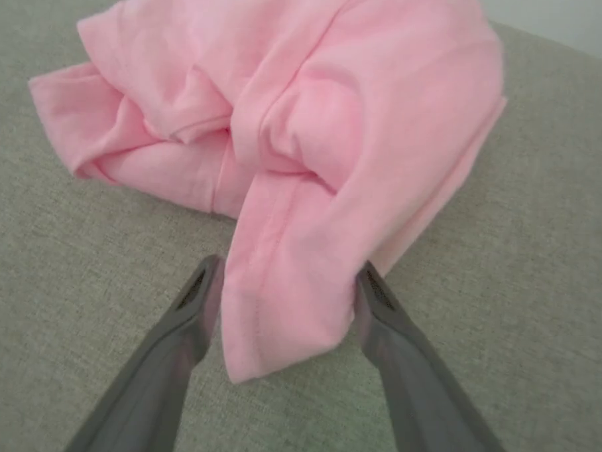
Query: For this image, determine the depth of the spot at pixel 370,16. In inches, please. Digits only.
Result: 4.2
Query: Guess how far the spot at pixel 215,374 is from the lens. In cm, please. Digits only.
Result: 12.9
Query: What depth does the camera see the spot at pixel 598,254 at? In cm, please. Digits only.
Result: 16.5
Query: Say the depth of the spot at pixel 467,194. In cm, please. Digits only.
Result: 17.2
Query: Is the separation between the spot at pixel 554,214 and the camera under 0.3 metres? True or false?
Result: true
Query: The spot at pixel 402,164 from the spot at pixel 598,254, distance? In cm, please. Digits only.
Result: 14.1
